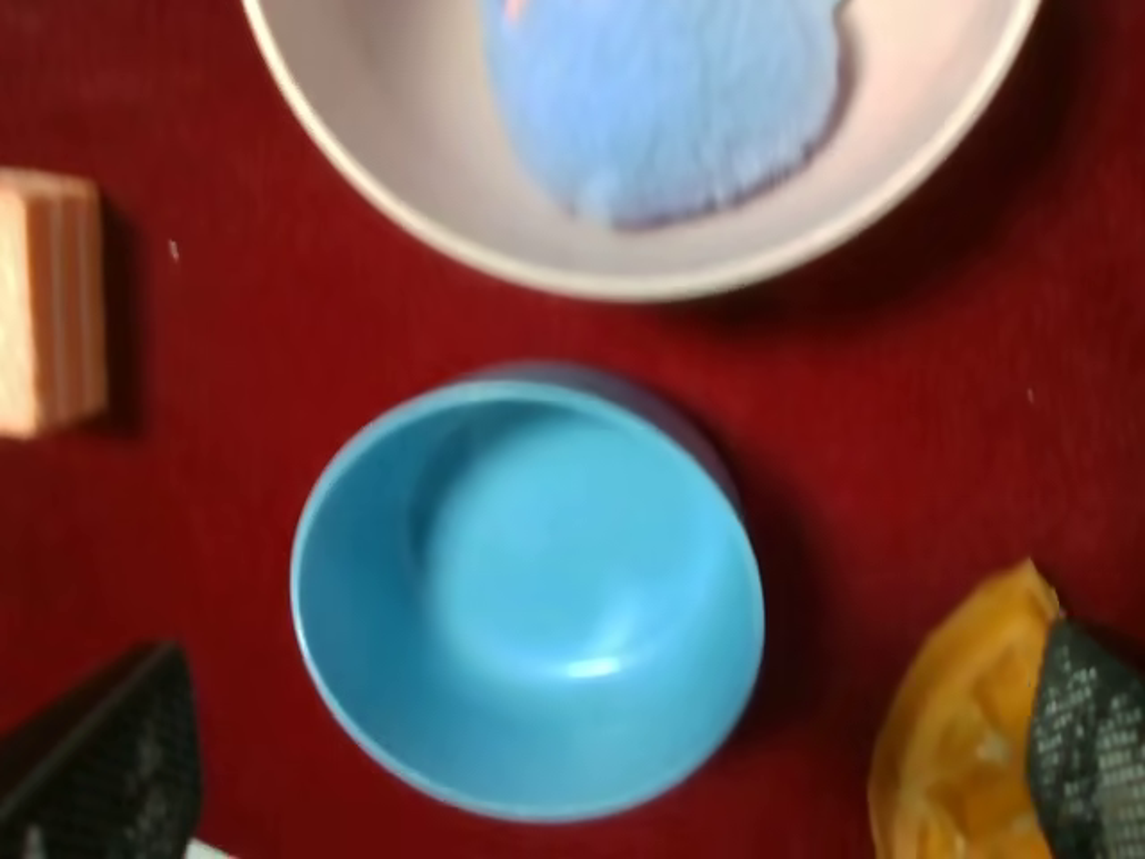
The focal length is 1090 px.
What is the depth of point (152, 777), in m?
0.098
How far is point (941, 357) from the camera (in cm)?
28.1
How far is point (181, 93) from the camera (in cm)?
28.2
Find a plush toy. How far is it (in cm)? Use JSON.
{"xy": [653, 111], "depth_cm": 20.7}
